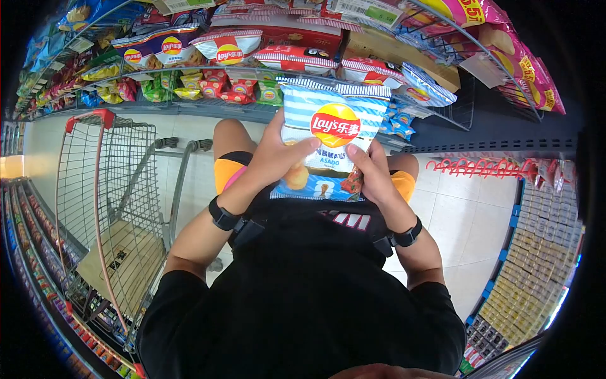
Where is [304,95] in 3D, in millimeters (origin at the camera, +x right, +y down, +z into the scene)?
(13, -105, 238)

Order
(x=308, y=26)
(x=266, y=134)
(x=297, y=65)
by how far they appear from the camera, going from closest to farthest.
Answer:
(x=266, y=134)
(x=297, y=65)
(x=308, y=26)

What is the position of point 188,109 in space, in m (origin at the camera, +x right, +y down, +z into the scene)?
(-0.510, -0.327, 0.802)

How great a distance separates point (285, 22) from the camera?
397 mm

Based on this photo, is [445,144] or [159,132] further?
[159,132]

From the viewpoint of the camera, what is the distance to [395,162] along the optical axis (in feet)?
1.81

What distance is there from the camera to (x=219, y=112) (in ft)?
2.57

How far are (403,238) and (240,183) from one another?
311 mm

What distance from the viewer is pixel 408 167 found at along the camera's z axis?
52.6 centimetres

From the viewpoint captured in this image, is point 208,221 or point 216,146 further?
point 216,146

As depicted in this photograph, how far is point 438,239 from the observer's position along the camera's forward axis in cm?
100.5

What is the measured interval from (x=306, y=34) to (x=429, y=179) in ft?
3.46

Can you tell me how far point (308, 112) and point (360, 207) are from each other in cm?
31.7

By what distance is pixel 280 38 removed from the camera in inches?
17.31

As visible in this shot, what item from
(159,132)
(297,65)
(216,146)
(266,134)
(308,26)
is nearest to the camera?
(266,134)

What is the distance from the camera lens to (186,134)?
1.01 m

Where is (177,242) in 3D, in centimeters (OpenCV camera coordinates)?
(-20.9, 11.9, 29.0)

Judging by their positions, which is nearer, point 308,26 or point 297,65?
point 297,65

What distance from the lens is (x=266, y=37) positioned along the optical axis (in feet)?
1.45

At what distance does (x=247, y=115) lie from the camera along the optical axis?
788 millimetres

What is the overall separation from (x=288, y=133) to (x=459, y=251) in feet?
4.99

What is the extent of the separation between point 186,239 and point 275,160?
206 mm

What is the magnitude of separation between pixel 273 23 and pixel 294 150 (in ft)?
1.30
